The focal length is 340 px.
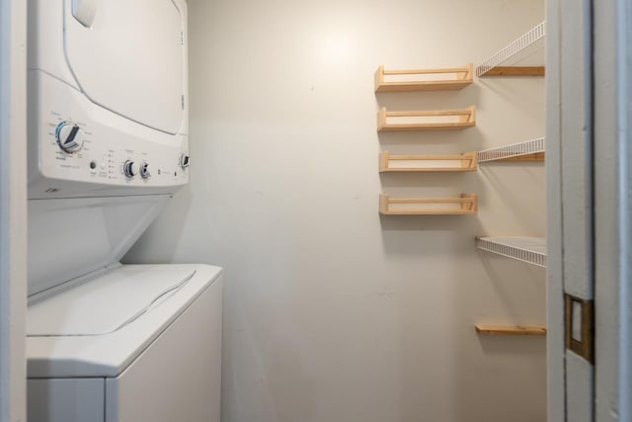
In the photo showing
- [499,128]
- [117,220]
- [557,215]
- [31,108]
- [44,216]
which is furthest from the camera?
[499,128]

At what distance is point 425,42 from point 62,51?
144cm

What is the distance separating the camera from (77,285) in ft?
3.61

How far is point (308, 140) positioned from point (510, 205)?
100 centimetres

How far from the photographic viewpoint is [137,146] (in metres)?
1.01

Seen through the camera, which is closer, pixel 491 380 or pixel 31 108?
pixel 31 108

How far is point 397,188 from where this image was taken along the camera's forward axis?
162 cm

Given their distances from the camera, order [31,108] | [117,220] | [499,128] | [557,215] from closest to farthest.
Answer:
[557,215] → [31,108] → [117,220] → [499,128]

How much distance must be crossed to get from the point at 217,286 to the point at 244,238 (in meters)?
0.30

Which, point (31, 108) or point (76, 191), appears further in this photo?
point (76, 191)

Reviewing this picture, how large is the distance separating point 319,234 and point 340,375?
2.23 ft

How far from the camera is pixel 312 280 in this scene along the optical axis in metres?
1.63

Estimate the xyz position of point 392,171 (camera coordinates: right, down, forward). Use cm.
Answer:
(35, -18, 155)

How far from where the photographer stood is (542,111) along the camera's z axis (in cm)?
160

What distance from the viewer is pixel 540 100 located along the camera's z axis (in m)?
1.59

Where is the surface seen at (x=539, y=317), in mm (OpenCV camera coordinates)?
(1060, 505, 1604)

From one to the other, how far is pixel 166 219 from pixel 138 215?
0.35 m

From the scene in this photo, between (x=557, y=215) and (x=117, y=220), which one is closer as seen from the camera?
(x=557, y=215)

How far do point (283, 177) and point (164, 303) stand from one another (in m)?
0.84

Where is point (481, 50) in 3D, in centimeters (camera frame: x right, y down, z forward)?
(78, -75, 160)

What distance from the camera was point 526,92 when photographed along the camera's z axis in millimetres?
1591

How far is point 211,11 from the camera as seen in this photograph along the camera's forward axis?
160 centimetres

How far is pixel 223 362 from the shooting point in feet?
5.33
